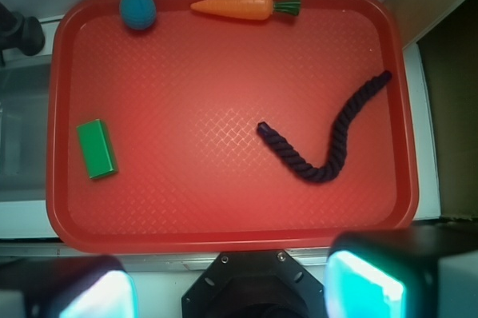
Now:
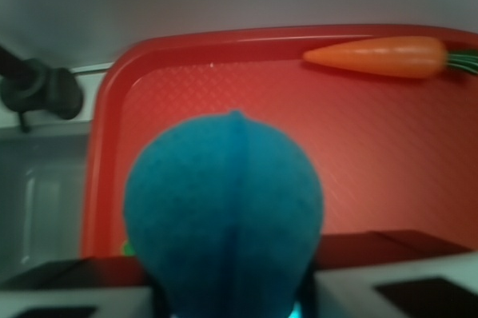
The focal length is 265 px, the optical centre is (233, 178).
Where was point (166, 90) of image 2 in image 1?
[103, 31]
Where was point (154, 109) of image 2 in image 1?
[96, 43]
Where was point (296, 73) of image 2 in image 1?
[188, 19]
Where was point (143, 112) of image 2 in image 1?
[88, 45]
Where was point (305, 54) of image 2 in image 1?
[191, 5]
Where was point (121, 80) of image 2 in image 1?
[72, 24]
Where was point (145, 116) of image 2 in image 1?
[89, 47]
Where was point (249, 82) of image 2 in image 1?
[158, 24]
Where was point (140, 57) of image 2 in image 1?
[85, 8]
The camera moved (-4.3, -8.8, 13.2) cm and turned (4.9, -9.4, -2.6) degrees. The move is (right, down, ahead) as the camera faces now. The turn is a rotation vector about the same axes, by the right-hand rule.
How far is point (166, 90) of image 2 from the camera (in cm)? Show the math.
In image 1: (103, 31)
Lens distortion: too large to triangulate
Depth ≈ 21.9 cm
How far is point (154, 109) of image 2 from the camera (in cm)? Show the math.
In image 1: (96, 43)
Lens distortion: too large to triangulate
Depth ≈ 21.7 cm
